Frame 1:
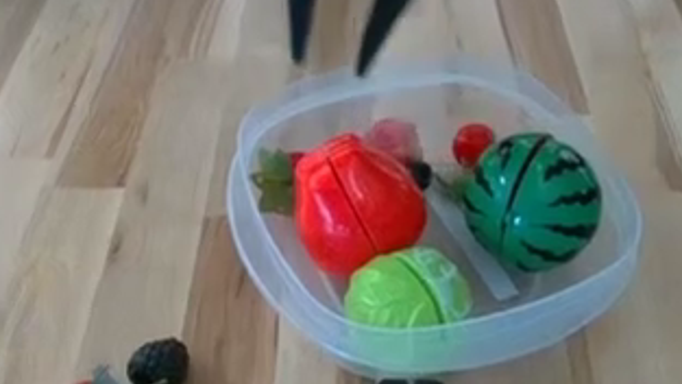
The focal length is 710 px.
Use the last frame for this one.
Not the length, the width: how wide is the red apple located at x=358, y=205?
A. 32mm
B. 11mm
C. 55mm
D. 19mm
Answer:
C
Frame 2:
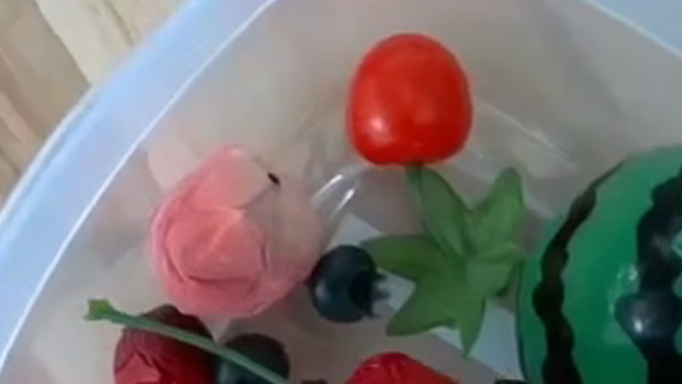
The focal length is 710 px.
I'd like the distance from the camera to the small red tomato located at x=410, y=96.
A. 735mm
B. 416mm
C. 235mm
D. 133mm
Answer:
D
